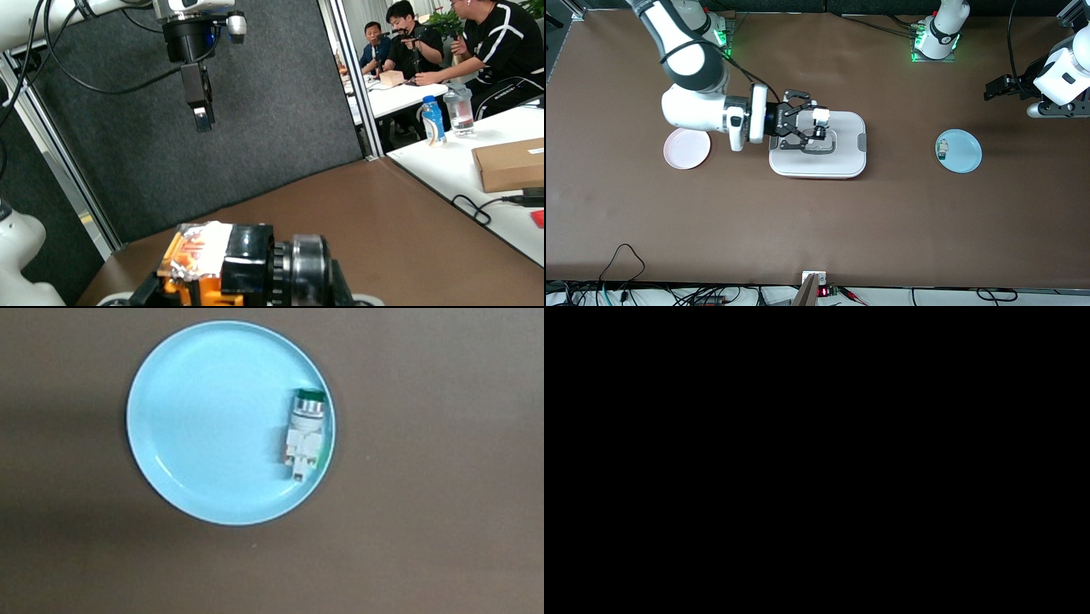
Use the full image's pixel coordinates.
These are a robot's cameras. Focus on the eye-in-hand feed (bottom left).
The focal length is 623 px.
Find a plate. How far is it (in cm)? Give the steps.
Location: (205, 431)
Edges: (125, 423), (335, 423)
Size in pixels = 335 - 125 = 210 px
True size ≈ 18.6 cm
Distance from the camera = focal length · true size / size in pixels = 623 · 18.6 / 210 = 55.2 cm
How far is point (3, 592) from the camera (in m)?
0.611
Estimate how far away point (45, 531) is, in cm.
59.4
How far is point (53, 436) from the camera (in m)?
0.568
